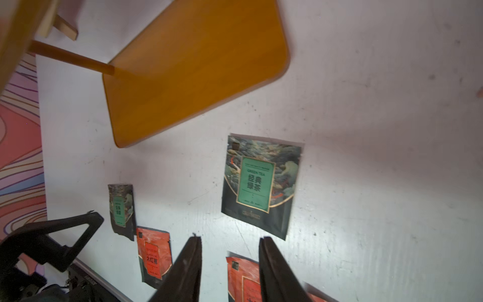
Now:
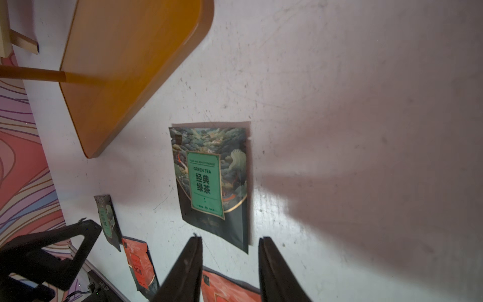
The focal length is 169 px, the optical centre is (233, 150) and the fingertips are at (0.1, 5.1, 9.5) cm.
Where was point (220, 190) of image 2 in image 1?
[270, 189]
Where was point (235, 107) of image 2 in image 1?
[293, 131]
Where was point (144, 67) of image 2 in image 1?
[218, 87]
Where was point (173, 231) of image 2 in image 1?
[206, 222]
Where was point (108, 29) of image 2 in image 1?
[186, 50]
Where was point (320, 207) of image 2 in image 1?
[348, 208]
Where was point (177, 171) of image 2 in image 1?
[227, 171]
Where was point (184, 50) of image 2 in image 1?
[259, 85]
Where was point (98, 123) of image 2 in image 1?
[146, 119]
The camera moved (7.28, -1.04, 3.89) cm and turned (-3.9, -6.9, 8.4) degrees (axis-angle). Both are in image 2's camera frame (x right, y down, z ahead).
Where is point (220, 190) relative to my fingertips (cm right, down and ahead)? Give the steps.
In image 1: (270, 189)
Lens distortion: small
Without the rotation = (270, 189) rotated by (3.9, 6.9, -8.4) degrees = (296, 171)
Disparity in x = 296 − 220 = 76 px
Pixels from centre = 296 − 233 = 63 px
Depth = (focal length × move right − pixels from centre × move ahead) ÷ disparity = (169 × 7.28 − 63 × 3.89) ÷ 76 = (1230.32 − 245.07) ÷ 76 = 985.25 ÷ 76 = 13.0 cm
Right of the camera ≈ -1.0 cm
Down from the camera ≈ 2.8 cm
From the fingertips = (right, down, depth) − fingertips = (-1.0, 2.8, 13.0) − (0.1, 5.1, 9.5) = (-1.1, -2.3, 3.5) cm
Between the fingers? no
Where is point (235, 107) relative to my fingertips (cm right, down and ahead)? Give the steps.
In image 1: (293, 131)
Lens distortion: small
Without the rotation = (293, 131) rotated by (3.9, 6.9, -8.4) degrees = (313, 107)
Disparity in x = 313 − 235 = 78 px
Pixels from centre = 313 − 233 = 80 px
Depth = (focal length × move right − pixels from centre × move ahead) ÷ disparity = (169 × 7.28 − 80 × 3.89) ÷ 78 = (1230.32 − 311.2) ÷ 78 = 919.12 ÷ 78 = 11.8 cm
Right of the camera = (x − centre x) × depth ÷ focal length = (235 − 233) × 11.8 ÷ 169 = 0.1 cm
Down from the camera = (y − centre y) × depth ÷ focal length = (107 − 150) × 11.8 ÷ 169 = -3.0 cm
From the fingertips = (right, down, depth) − fingertips = (0.1, -3.0, 11.8) − (0.1, 5.1, 9.5) = (0.0, -8.1, 2.3) cm
Between the fingers? no
